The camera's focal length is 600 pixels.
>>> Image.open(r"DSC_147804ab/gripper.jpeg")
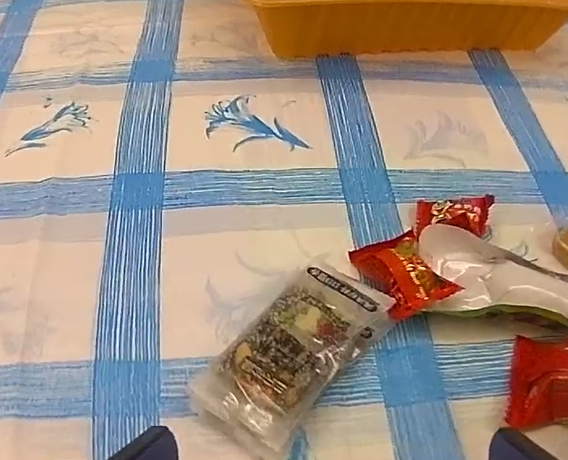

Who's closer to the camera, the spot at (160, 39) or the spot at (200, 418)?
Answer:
spot at (200, 418)
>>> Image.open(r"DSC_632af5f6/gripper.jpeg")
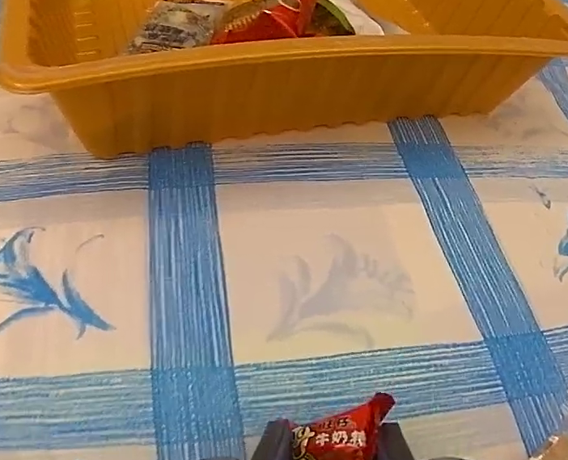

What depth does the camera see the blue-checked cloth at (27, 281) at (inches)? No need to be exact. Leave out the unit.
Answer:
8
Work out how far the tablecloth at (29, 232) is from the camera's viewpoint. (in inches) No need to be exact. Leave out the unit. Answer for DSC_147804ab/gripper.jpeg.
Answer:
11
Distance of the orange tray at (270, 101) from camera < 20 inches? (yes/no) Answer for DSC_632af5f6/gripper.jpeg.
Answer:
yes
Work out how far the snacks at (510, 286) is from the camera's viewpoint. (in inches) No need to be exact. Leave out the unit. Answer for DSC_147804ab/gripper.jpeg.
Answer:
10
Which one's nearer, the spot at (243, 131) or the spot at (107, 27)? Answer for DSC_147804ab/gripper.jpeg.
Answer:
spot at (243, 131)
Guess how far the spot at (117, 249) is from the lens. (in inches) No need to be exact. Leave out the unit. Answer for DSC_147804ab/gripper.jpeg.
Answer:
11
